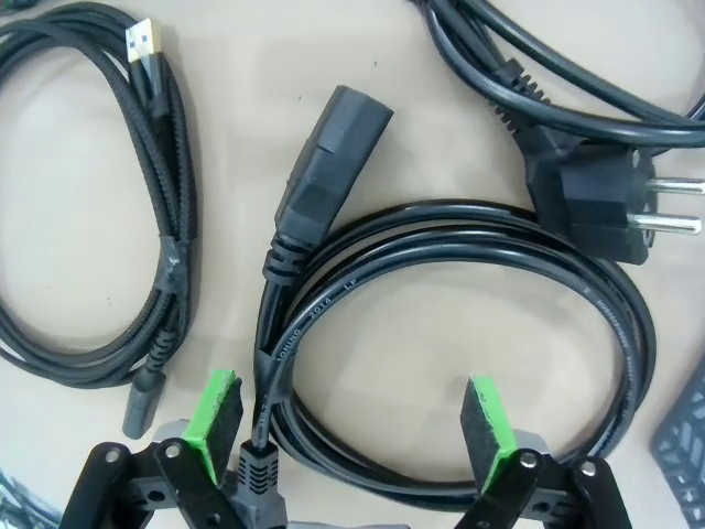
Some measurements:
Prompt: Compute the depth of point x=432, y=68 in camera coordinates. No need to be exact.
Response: 0.11 metres

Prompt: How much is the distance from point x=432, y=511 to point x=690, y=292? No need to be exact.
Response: 0.16 metres

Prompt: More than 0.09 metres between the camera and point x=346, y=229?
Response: yes

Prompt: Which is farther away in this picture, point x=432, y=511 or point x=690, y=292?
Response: point x=432, y=511

